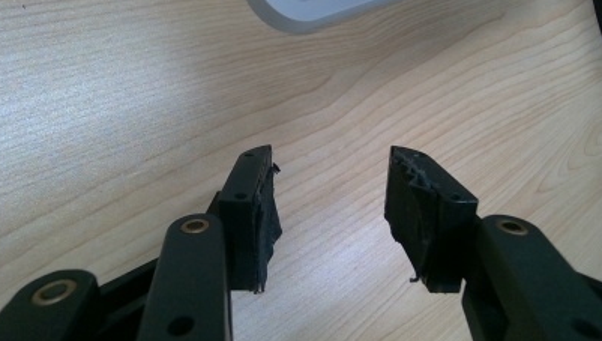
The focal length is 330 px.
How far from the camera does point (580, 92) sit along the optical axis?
27.0cm

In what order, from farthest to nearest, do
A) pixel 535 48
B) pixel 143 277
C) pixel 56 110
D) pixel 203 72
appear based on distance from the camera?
1. pixel 535 48
2. pixel 203 72
3. pixel 56 110
4. pixel 143 277

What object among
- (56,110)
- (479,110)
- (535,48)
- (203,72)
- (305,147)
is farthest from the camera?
(535,48)

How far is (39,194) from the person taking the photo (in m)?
0.107

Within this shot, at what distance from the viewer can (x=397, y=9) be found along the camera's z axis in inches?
7.12

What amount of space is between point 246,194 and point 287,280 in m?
0.083

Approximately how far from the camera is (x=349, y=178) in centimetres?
16.4

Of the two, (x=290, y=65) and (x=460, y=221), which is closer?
(x=460, y=221)

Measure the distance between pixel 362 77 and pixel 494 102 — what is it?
110 millimetres

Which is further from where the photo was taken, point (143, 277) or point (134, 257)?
point (134, 257)

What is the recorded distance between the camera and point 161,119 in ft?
0.410

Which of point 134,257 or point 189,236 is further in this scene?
point 134,257

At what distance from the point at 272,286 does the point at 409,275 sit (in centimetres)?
8.1

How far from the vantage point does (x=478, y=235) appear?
2.87 inches

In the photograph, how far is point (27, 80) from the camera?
0.106 metres

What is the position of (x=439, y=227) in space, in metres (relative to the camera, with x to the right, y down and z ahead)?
(0.032, 0.013, 0.076)

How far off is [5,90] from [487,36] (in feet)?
0.837

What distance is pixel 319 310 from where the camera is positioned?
15.4 cm

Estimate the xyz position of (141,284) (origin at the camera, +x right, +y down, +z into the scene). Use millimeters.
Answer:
(-34, 24, 68)

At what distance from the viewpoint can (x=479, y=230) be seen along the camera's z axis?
72 millimetres

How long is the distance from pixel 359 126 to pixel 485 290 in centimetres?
10.9

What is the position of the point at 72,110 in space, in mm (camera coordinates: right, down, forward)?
(-79, -21, 112)

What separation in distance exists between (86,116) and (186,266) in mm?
84
